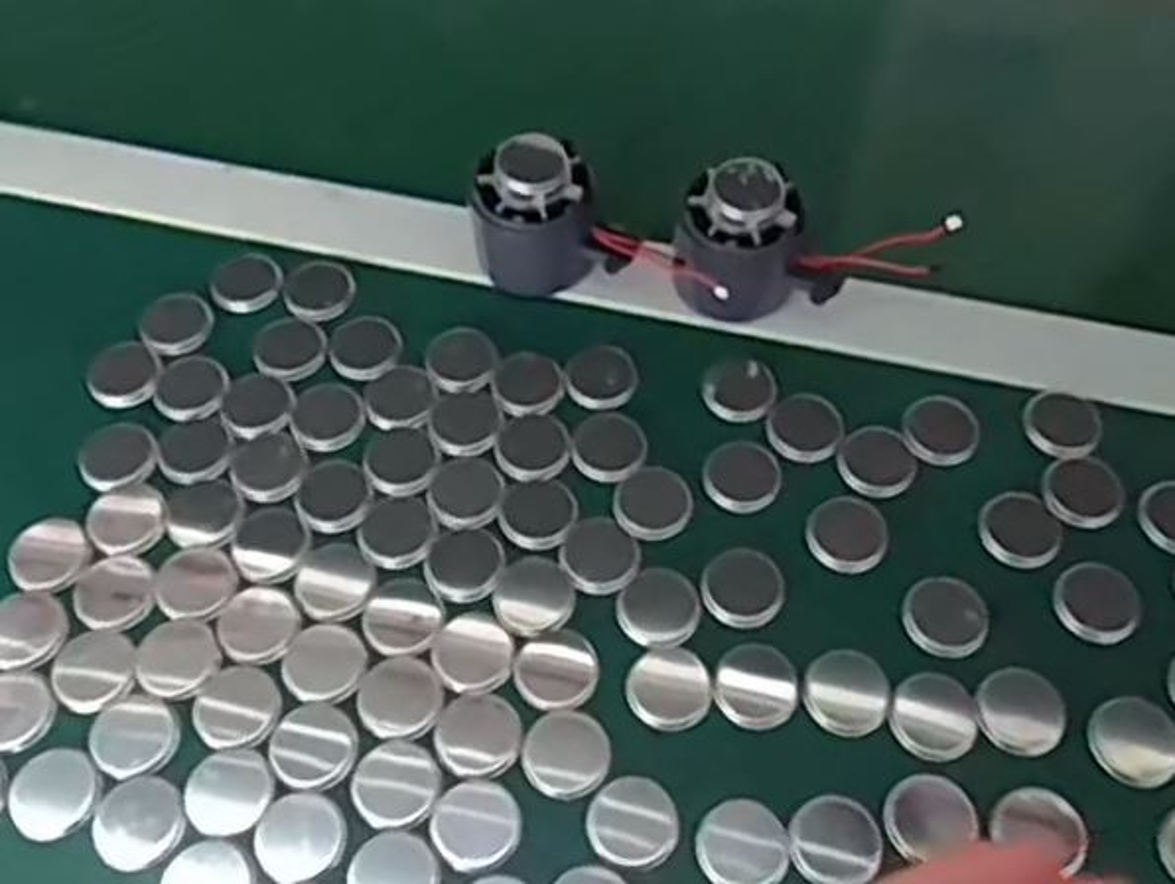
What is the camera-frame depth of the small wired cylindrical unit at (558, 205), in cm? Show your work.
Edge pixels: (502, 141), (566, 288)
True span across the view ≈ 7.0 cm
Span in the image = √((566 - 502)² + (288 - 141)²) = 160 px
Focal length ≈ 1180 px
Distance from the camera = focal length · true span / span in the image = 1180 · 7.0 / 160 = 51.6 cm
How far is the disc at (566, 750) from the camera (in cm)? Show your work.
Edge pixels: (520, 755), (611, 755)
True span across the view ≈ 3.2 cm
Span in the image = 611 - 520 = 91 px
Distance from the camera = focal length · true span / span in the image = 1180 · 3.2 / 91 = 41.5 cm
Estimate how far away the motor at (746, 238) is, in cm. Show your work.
Edge pixels: (738, 156), (738, 322)
True span across the view ≈ 7.0 cm
Span in the image = 322 - 156 = 166 px
Distance from the camera = focal length · true span / span in the image = 1180 · 7.0 / 166 = 49.8 cm
